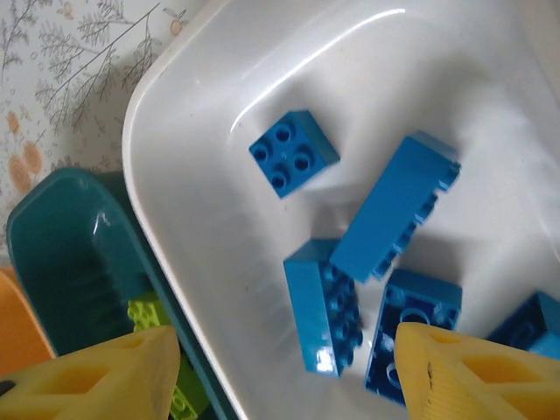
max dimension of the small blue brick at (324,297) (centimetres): 7.0
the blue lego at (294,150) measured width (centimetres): 3.5
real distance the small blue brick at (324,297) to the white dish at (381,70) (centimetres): 10.6
